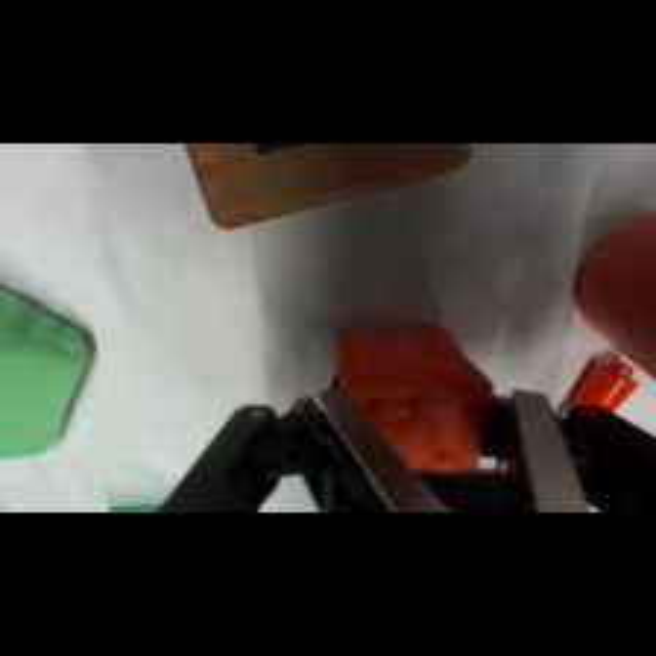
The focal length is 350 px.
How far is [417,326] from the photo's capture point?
0.171 metres

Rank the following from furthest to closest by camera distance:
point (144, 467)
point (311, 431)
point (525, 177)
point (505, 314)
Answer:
point (144, 467), point (505, 314), point (525, 177), point (311, 431)

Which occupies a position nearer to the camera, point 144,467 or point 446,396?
point 446,396

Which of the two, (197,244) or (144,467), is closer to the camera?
(197,244)

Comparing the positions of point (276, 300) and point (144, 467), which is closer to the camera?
point (276, 300)

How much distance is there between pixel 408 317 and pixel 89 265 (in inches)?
5.95

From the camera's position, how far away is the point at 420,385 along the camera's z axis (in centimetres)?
12.2

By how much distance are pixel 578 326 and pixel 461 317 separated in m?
0.057

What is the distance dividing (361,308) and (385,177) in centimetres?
6.7

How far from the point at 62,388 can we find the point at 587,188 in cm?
25.2

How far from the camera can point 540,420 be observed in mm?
96

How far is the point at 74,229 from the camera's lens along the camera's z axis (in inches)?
6.25

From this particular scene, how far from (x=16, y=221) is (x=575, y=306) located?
0.847ft

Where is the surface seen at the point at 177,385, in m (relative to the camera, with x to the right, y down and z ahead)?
(-0.079, 0.027, 0.184)

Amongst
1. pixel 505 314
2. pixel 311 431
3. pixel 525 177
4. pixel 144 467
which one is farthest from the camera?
pixel 144 467

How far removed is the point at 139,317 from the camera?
0.172 meters

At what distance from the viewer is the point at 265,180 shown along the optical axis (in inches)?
4.48

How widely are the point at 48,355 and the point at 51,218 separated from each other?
0.061 metres

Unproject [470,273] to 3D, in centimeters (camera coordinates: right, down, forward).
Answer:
(6.4, -2.7, 16.2)

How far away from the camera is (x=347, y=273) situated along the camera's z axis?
0.535 feet

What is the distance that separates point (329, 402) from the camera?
4.17 inches

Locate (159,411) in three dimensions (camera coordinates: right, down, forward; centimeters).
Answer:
(-9.1, 4.2, 19.0)

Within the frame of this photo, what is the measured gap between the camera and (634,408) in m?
0.184
